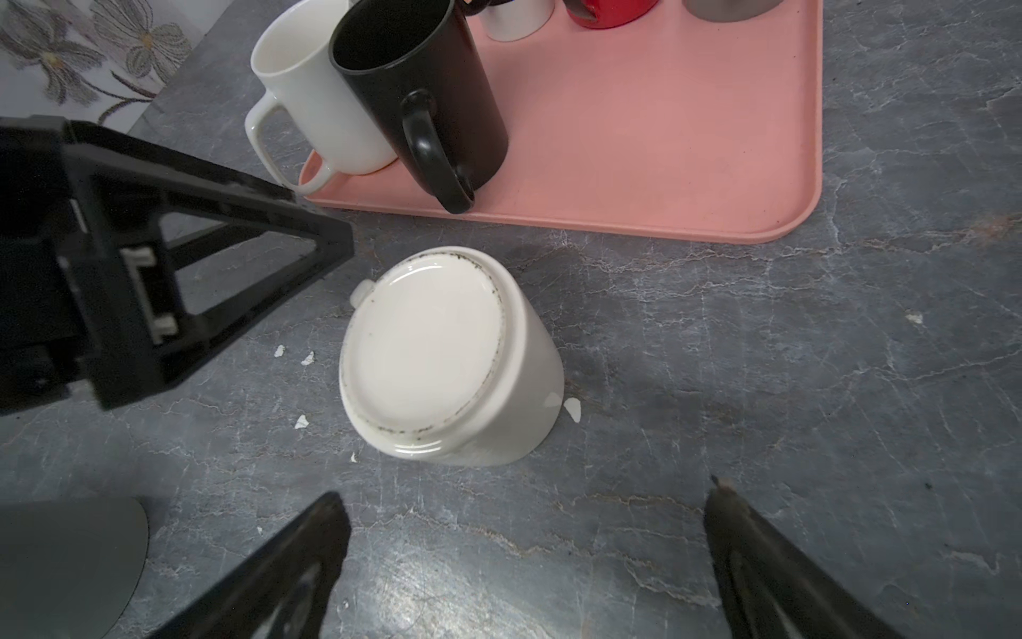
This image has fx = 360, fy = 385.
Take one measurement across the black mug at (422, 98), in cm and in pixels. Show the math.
Physical size ≈ 7.2 cm
Edges: (380, 129), (479, 58)
Size in the image = sqrt((479 - 380)^2 + (129 - 58)^2) = 122 px
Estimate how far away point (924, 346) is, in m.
0.162
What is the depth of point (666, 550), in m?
0.160
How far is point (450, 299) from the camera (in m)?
0.141
